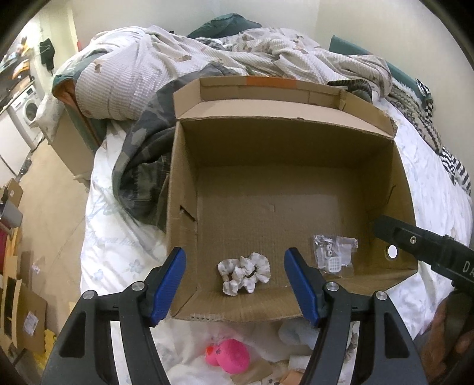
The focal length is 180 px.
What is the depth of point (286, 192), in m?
0.254
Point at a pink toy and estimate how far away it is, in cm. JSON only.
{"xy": [233, 355], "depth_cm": 14.1}
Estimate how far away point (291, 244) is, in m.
0.231
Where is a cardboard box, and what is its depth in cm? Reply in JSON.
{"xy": [267, 142], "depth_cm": 20.7}
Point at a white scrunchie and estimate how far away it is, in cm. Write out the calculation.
Pixel: (244, 274)
Endpoints: (222, 279), (270, 268)
Apparent span = √((270 − 222)² + (279 − 268)²) = 49 px
Physical span ≈ 5.9 cm
Distance from the camera = focal length × physical span ÷ apparent span = 180 × 5.9 ÷ 49 = 21.7 cm
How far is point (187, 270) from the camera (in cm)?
18.0
